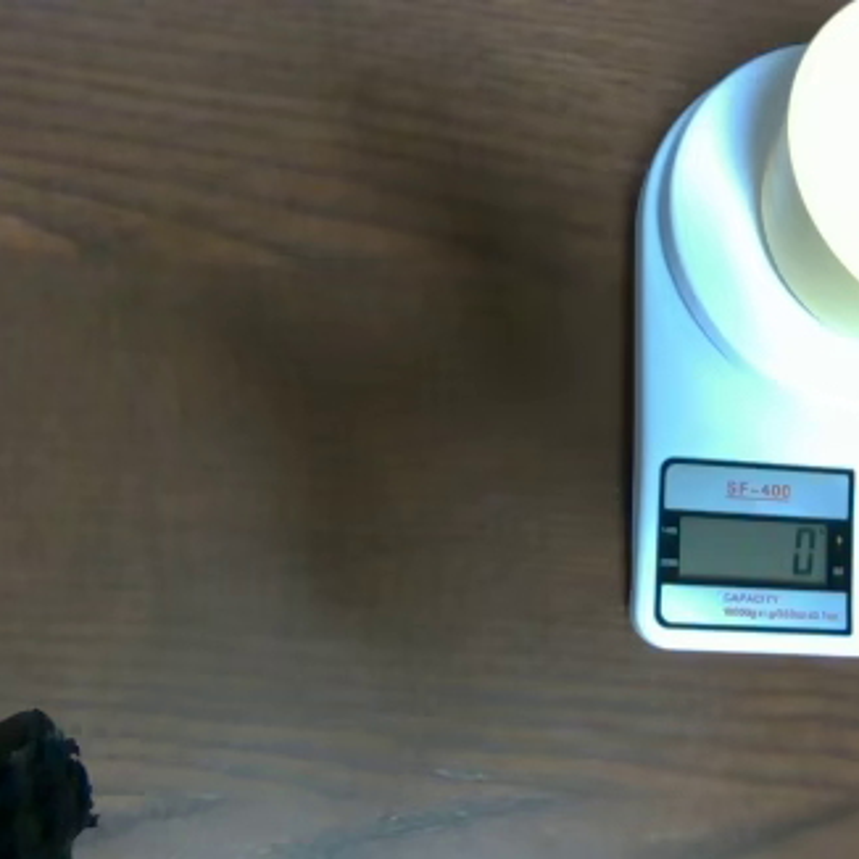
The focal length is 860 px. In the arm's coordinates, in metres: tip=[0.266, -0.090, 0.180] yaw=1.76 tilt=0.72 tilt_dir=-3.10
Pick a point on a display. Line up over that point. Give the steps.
Display: pixel (760, 552)
Spot straight below the gripper: (410, 720)
Error right in the image ≈ 0.112 m
Error up in the image ≈ 0.055 m
Image right, in the arm's axes = (cos(yaw), sin(yaw)) = (cos(1.76), sin(1.76)) = (-0.188, 0.982)
Image up, in the arm's axes = (-sin(yaw), cos(yaw)) = (-0.982, -0.188)
Move = error right · image right + error up · image up = 0.112 · (-0.188, 0.982) + 0.055 · (-0.982, -0.188) = (-0.075, 0.100) m
Goal = tip + move = (0.266, -0.090) + (-0.075, 0.100) = (0.191, 0.010) m
Distance to move = √((-0.075)² + 0.100²) = 0.125 m
Lined up to begin with (within 0.02 m)? 0.125 ≥ 0.02, so no
